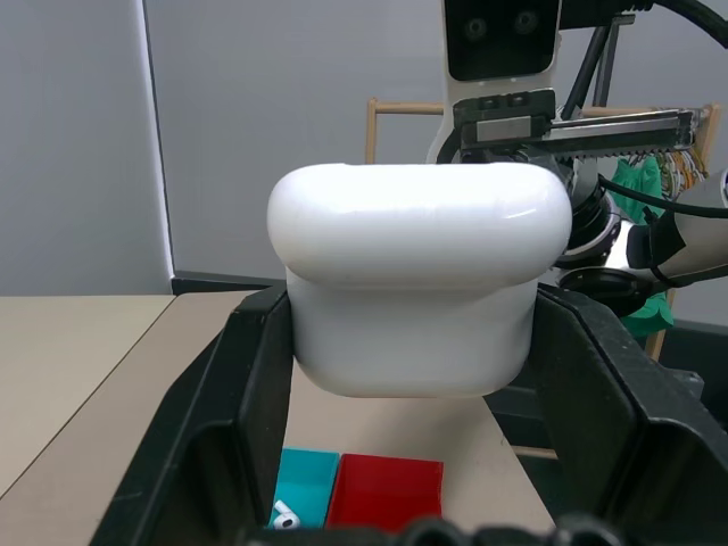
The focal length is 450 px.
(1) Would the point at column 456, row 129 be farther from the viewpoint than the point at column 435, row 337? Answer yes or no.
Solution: yes
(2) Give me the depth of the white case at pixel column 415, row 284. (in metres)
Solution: 0.081 metres
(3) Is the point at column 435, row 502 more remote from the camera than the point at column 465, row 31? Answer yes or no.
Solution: yes
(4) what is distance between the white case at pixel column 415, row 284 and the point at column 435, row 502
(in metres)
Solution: 0.267 metres
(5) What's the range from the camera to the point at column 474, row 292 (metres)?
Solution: 0.085 metres
